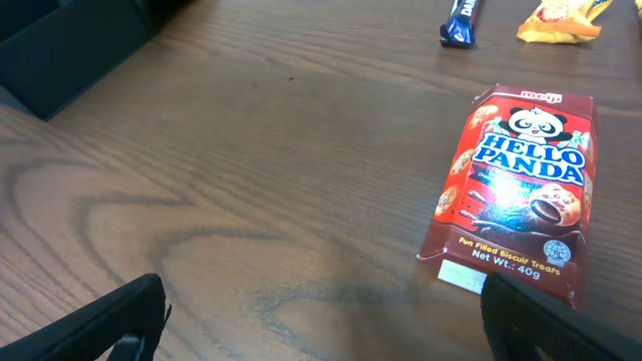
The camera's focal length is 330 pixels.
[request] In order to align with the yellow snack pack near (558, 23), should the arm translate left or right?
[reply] Should be right.
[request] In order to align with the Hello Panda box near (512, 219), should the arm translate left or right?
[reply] Should be right.
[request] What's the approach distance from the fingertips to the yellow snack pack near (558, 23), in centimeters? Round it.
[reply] Around 25 cm to go.
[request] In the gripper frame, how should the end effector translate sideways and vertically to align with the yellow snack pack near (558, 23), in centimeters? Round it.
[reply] Shift 22 cm to the right and 8 cm up.
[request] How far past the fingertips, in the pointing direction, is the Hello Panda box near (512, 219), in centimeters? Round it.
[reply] Approximately 7 cm.
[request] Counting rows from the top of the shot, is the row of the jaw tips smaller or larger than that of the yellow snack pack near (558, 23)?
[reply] The row number is larger for the jaw tips.
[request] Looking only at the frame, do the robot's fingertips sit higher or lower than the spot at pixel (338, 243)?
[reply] The robot's fingertips are lower in the frame.
